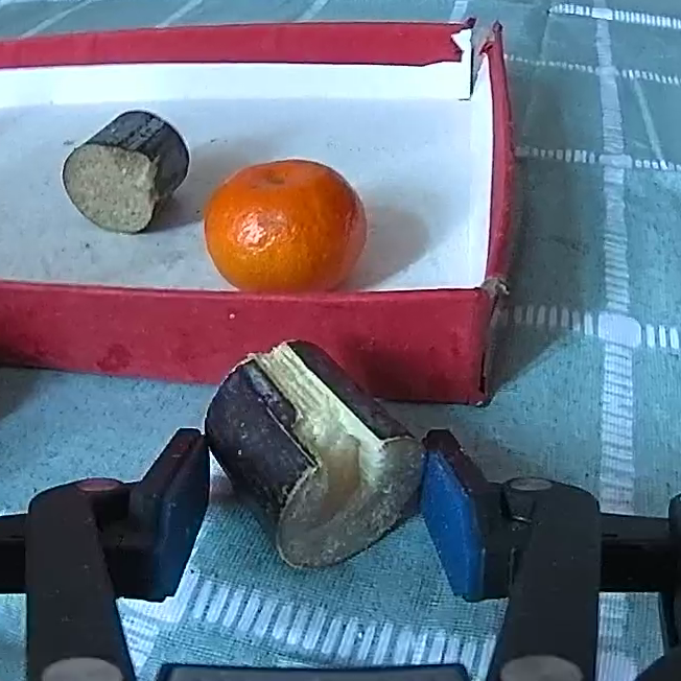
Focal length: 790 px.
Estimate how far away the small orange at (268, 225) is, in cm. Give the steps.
True size ~ 4.5 cm
Edges: (204, 227), (366, 224)
Size in pixels = sqrt((366 - 204)**2 + (227 - 224)**2) = 162 px
Depth = focal length * true size / size in pixels = 790 * 4.5 / 162 = 21.9 cm
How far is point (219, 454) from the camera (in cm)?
13.8
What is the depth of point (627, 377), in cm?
19.0
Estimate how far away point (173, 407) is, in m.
0.194
